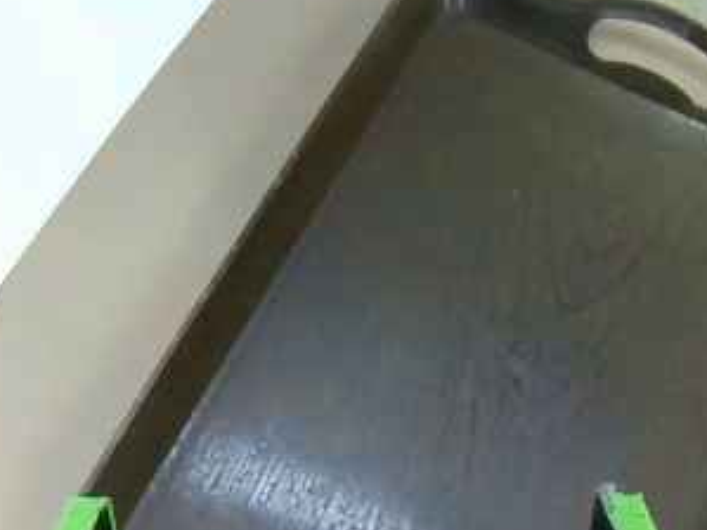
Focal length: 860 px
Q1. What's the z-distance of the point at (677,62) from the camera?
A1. ~0.448 metres

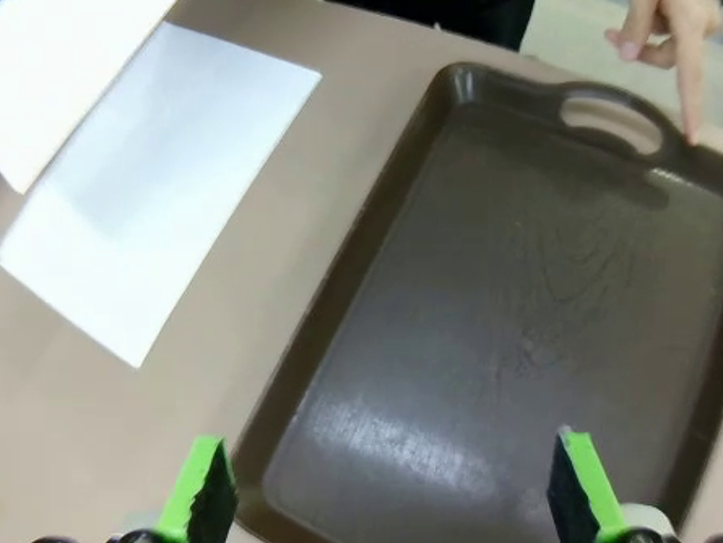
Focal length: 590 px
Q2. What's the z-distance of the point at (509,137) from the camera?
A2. ~0.447 metres

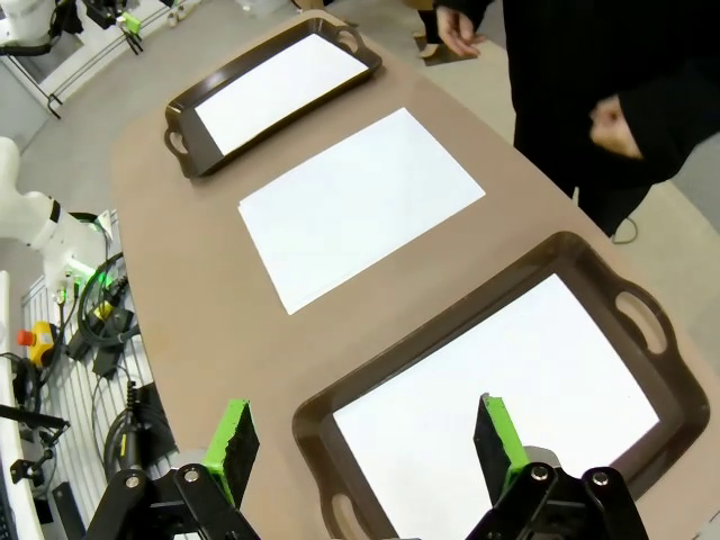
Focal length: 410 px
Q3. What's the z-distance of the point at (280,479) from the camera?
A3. ~0.418 metres

